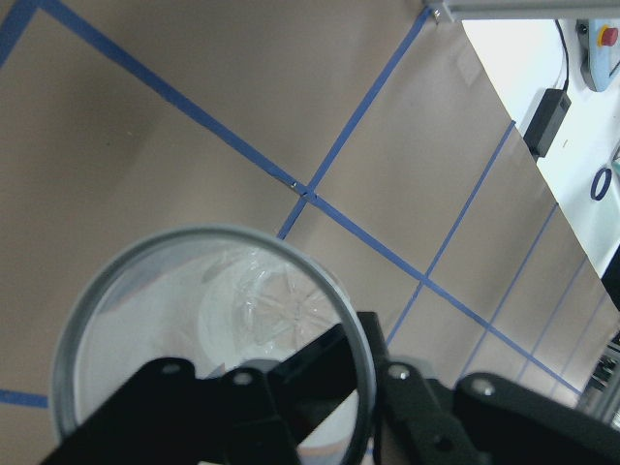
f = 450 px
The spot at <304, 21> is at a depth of 34 cm.
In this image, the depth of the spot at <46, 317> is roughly 31 cm.
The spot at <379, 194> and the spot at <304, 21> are 19 cm apart.
